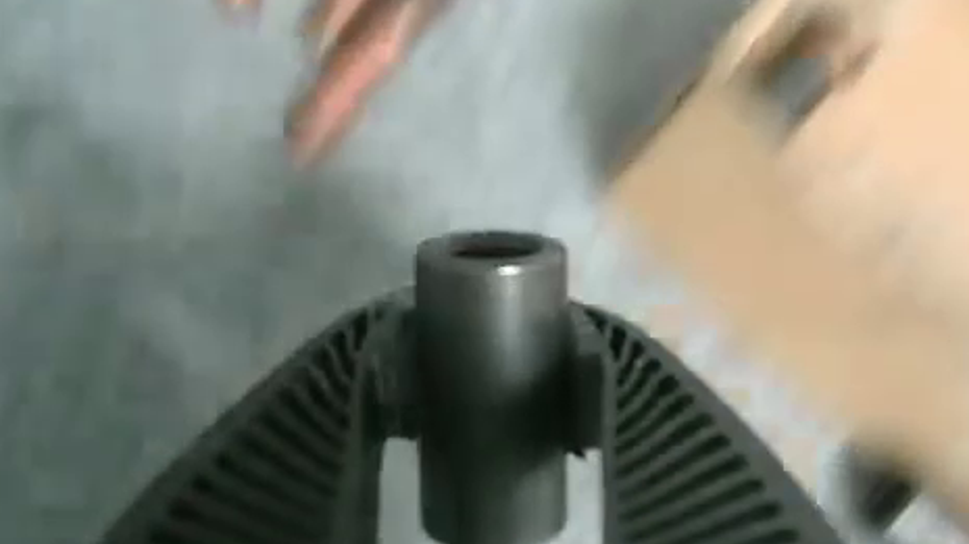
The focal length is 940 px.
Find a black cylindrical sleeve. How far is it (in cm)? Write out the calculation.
Location: (486, 419)
Edge pixels: (422, 395), (568, 391)
Size in pixels = √((568 - 422)² + (395 - 391)²) = 146 px
Actual size ≈ 1.8 cm
Depth = focal length · actual size / size in pixels = 940 · 1.8 / 146 = 11.6 cm
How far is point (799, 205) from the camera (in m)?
0.173
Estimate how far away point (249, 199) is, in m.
0.173
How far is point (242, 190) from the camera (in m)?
0.173
